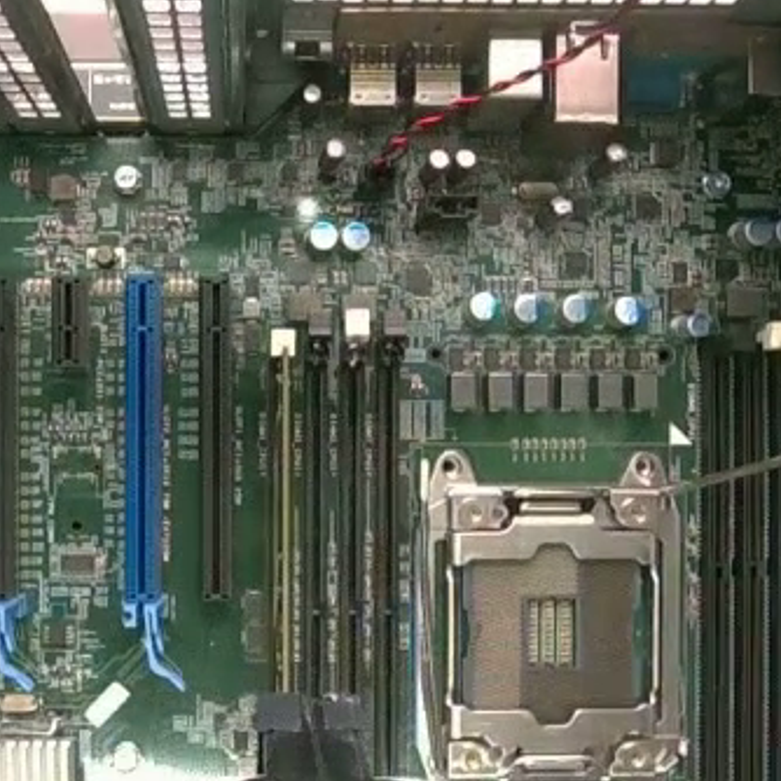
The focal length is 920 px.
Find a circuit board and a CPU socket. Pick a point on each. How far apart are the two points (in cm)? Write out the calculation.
Circuit board: pixel (260, 517), depth ≈ 26.2 cm
CPU socket: pixel (550, 609), depth ≈ 26.0 cm
Difference across the image ≈ 8.6 cm
Depth difference = 26.2 - 26.0 = 0.2 cm
Straight-line distance = sqrt(difference across the image^2 + depth difference^2) = sqrt(8.6^2 + 0.2^2) = 8.6 cm
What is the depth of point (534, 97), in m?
0.239
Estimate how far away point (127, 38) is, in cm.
20.0
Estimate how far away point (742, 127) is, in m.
0.267
